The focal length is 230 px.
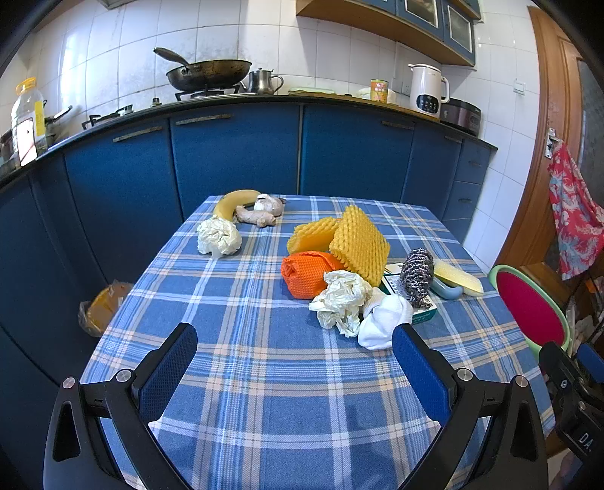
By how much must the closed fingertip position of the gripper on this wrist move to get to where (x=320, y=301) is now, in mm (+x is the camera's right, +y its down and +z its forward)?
(24, 9, 98)

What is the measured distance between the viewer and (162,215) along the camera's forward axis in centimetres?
62.7

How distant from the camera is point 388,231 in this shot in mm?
403

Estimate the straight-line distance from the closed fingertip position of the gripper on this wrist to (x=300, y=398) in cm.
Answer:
9.3

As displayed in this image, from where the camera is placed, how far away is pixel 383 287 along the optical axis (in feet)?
0.865

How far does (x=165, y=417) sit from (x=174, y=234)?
1.038ft

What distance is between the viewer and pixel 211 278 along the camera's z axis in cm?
29.0

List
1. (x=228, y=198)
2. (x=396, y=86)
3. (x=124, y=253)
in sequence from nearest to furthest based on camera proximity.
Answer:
1. (x=228, y=198)
2. (x=124, y=253)
3. (x=396, y=86)

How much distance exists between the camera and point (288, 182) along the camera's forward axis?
0.714m

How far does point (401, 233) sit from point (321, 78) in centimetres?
104.5

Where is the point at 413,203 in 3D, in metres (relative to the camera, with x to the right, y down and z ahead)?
(0.533, -0.248, 0.948)

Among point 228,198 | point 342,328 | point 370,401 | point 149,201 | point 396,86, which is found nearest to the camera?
point 370,401

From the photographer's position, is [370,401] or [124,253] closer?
[370,401]

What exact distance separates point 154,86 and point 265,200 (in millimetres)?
960

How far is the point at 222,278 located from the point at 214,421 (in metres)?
0.182

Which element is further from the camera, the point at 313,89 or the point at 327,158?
the point at 313,89

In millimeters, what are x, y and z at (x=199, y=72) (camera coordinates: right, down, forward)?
(-314, -601, 524)

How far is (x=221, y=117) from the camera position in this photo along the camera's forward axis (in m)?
0.525

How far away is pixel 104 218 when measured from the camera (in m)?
0.547

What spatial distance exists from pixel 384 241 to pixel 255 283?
0.174 meters

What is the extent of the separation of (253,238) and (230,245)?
2.55 inches

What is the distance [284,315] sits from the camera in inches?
9.74

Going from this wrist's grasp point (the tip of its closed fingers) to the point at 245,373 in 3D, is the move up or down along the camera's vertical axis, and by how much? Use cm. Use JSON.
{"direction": "down", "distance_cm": 7.0}

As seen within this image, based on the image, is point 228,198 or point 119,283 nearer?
point 228,198

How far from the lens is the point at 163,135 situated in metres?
0.497

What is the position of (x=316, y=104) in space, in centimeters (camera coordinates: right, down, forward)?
(5.8, -45.8, 58.5)

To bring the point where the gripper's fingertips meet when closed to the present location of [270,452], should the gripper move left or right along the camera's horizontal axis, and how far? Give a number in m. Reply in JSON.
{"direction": "left", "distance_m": 0.020}
